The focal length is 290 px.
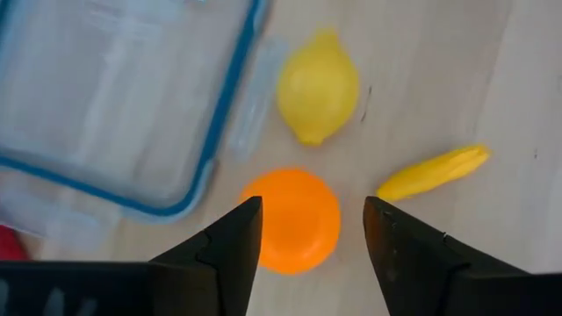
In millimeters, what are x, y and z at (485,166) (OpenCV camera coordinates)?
(117, 3, 163)

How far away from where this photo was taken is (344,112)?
0.446ft

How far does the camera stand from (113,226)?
0.158 m

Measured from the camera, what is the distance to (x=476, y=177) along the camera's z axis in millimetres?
163

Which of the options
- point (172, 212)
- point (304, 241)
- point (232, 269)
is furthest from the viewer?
point (172, 212)

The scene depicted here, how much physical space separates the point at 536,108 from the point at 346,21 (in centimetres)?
12.3

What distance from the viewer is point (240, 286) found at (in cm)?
7.9

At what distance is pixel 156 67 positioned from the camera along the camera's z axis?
167mm

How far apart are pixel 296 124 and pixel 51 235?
0.497 ft

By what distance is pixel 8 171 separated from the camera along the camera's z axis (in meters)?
0.162

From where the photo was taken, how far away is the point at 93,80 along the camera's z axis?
16.8 cm

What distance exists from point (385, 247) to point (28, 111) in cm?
20.6

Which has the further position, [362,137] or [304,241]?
[362,137]

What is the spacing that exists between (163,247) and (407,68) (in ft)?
0.577

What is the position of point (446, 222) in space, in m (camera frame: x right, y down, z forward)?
(0.093, 0.035, 0.161)

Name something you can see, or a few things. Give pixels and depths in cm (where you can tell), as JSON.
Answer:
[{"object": "orange round toy", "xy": [294, 220]}, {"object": "yellow lemon", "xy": [318, 83], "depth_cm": 13.1}]

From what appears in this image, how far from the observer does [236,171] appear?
0.162 metres

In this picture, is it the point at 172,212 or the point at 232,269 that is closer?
the point at 232,269
